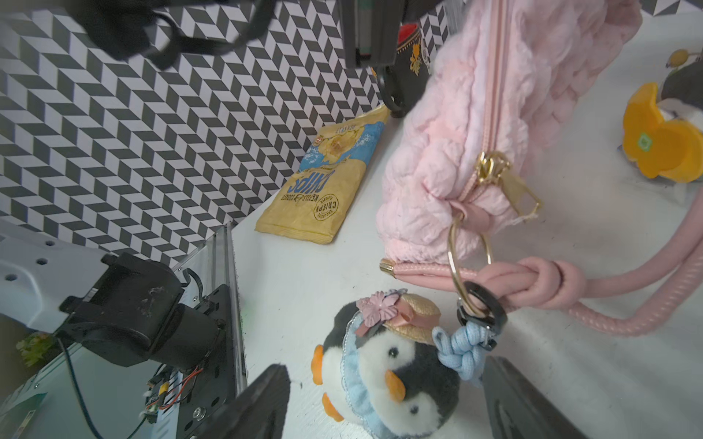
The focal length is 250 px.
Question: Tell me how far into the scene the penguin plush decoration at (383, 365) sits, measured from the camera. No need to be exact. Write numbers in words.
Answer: Thirteen centimetres.

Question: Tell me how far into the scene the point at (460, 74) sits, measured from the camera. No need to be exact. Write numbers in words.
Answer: Thirteen centimetres.

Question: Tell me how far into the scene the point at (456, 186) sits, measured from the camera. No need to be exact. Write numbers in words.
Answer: Thirteen centimetres.

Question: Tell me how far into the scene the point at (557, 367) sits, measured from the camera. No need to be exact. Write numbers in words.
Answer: Sixteen centimetres.

